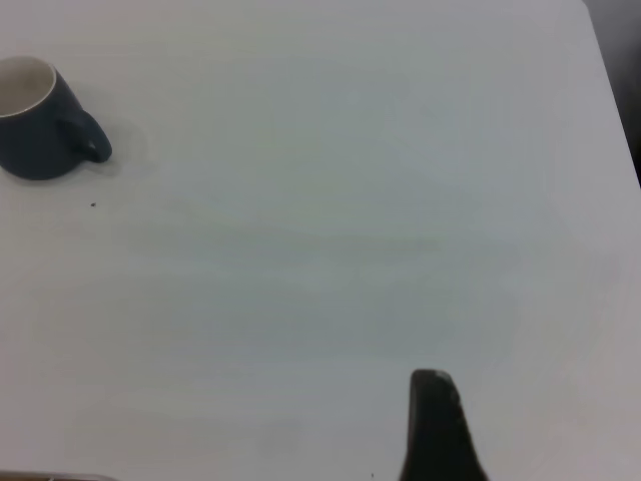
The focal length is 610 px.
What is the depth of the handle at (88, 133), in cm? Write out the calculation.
True span: about 5.6 cm
Edge pixels: (71, 111), (107, 159)
Span in pixels = sqrt((107 - 71)^2 + (159 - 111)^2) = 60 px
Distance = focal length * true span / span in pixels = 610 * 5.6 / 60 = 56.9 cm
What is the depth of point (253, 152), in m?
0.604
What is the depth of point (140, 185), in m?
0.586
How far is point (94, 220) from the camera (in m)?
0.565
